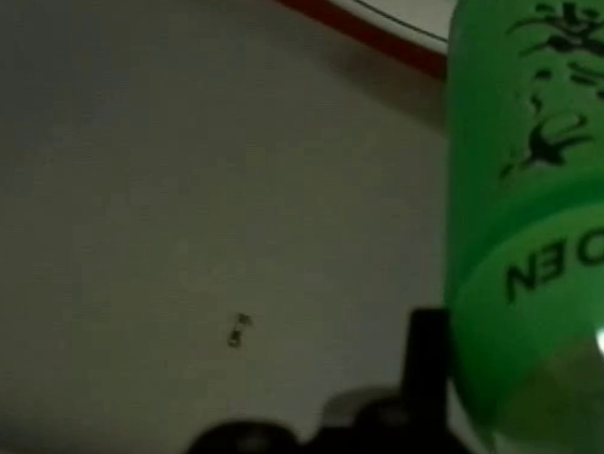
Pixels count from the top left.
### distance camera point <256, 366>
Round it.
28 inches

### distance camera point <537, 238>
Round it.
6 inches

### distance camera point <232, 29>
Round it.
27 inches

### distance camera point <229, 120>
Round it.
27 inches

### distance camera point <241, 199>
Round it.
27 inches

### distance camera point <124, 24>
Round it.
27 inches

### Estimate how far point <256, 366> lies from point <229, 120> in the physical scene. Round it.
7 inches

